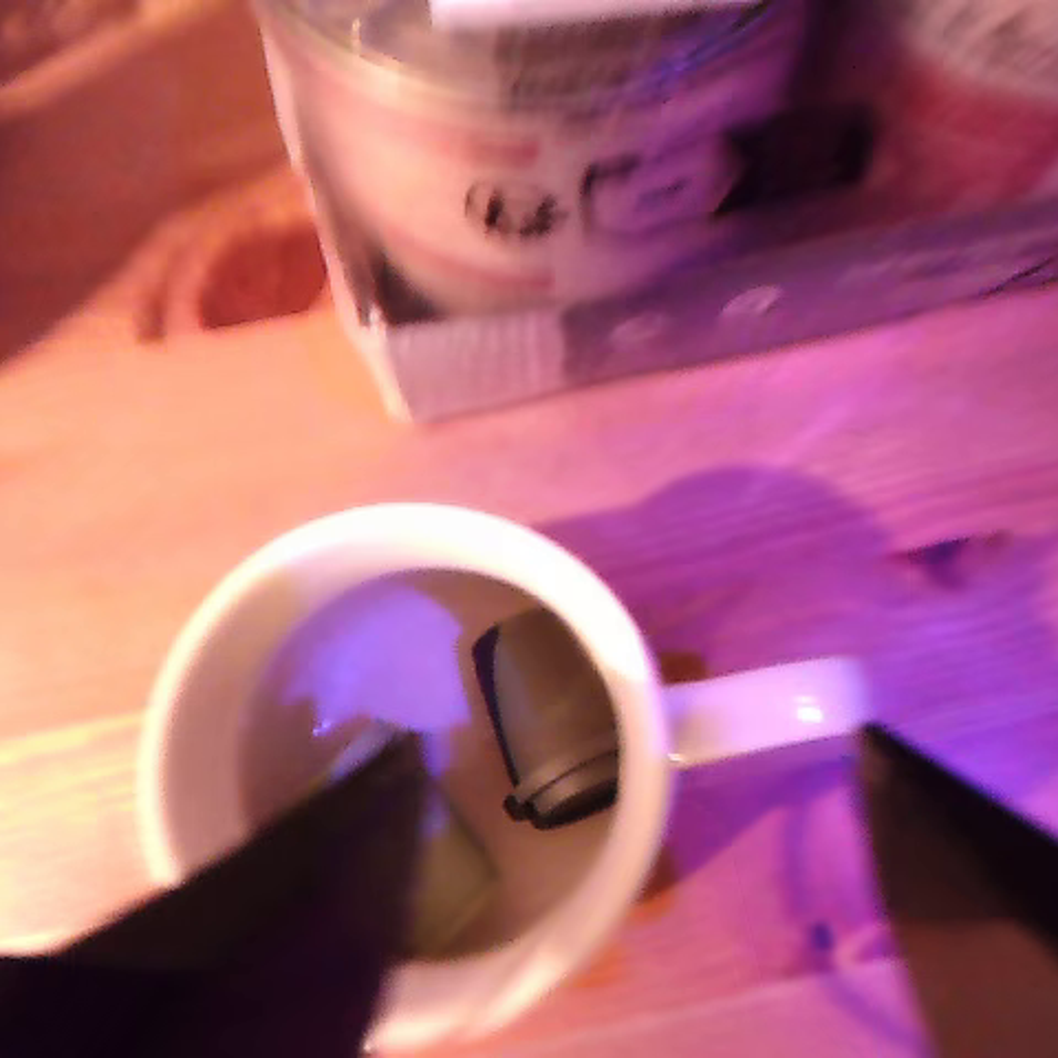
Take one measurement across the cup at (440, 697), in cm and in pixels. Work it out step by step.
Actual size ≈ 7.8 cm
Opposite edges: (296, 529), (626, 912)
Apparent size = sqrt((626 - 296)^2 + (912 - 529)^2) = 506 px
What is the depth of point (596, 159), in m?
0.162
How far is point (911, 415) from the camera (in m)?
0.256
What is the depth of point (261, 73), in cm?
27.7
